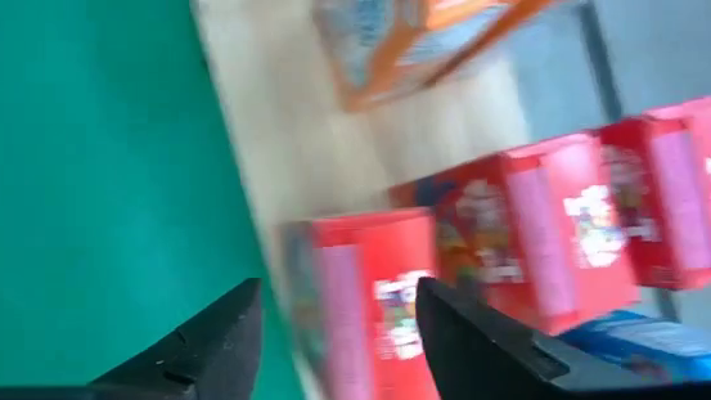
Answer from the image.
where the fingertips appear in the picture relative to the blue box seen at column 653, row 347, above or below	above
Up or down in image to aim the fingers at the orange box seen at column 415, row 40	up
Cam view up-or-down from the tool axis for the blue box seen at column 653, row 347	down
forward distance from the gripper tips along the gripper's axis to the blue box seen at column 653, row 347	6cm
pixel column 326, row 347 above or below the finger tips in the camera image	below
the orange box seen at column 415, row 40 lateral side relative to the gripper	right
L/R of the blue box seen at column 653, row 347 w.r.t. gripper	right
